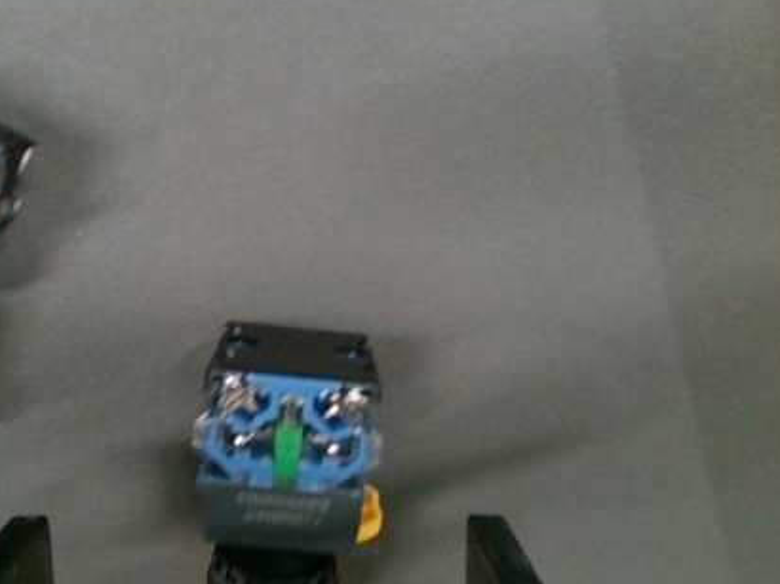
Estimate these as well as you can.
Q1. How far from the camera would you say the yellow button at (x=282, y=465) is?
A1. Approximately 0.150 m

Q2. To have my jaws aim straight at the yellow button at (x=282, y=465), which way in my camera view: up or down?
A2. Up

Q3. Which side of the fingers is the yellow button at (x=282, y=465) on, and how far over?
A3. Right: 0.009 m

